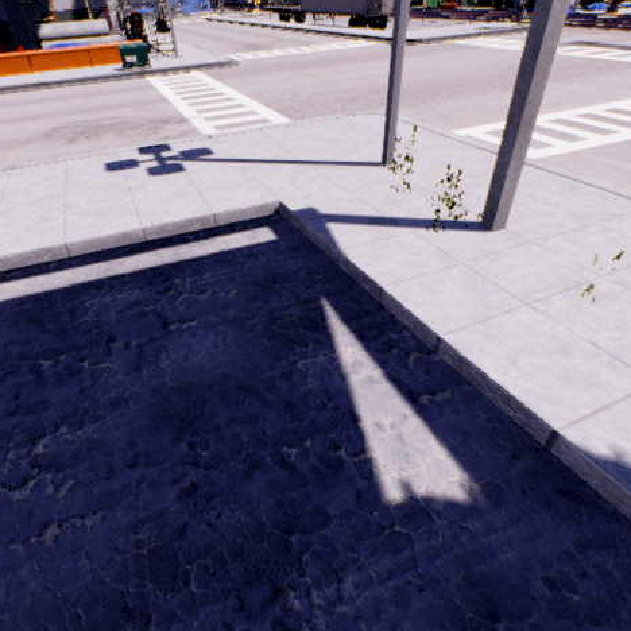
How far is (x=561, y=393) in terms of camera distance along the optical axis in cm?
412

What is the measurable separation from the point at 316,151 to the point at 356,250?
196 inches

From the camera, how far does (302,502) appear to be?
4.10 m

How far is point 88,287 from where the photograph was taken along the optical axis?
6.73 metres

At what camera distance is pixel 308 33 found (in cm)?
3992

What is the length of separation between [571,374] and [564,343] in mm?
484

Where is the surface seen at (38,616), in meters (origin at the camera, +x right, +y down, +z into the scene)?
(-2.28, 2.48, 3.23)

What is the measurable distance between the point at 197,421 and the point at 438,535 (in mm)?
2745

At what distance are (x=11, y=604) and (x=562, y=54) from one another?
2864 cm

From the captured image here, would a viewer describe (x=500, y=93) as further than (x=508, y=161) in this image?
Yes

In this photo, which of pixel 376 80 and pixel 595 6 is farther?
pixel 595 6

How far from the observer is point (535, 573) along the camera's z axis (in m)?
3.71

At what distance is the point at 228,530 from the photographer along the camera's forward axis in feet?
12.6

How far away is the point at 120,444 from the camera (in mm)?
4521

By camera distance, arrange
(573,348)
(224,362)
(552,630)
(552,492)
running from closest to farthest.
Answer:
(552,630)
(552,492)
(573,348)
(224,362)

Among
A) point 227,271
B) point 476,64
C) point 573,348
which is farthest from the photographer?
point 476,64

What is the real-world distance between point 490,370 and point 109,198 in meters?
7.57

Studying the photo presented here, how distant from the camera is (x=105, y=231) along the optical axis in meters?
7.16

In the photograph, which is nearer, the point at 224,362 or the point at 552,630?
the point at 552,630

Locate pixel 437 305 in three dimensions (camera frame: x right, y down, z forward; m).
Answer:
(1.42, -0.10, 5.27)

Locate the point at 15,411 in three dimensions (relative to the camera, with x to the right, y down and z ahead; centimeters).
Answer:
(-358, 115, 481)

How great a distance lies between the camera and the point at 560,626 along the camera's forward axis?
341 cm

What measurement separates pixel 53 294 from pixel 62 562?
439 centimetres
